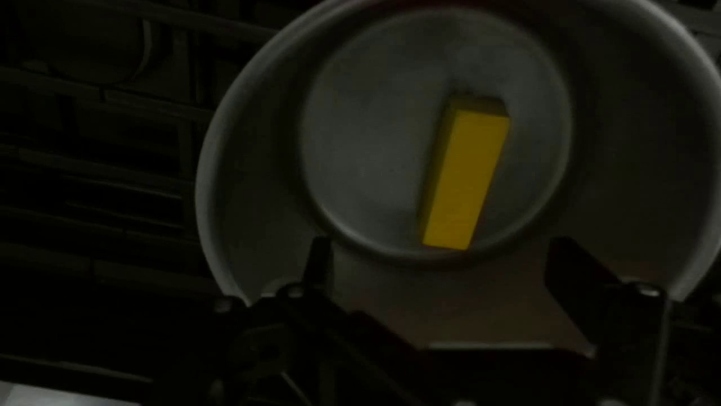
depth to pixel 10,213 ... 29.0 cm.
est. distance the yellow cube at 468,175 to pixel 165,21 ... 16.9 cm.
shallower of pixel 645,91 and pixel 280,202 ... Pixel 645,91.
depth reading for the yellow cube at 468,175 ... 20.8 cm.
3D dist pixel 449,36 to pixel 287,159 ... 10.6 cm.
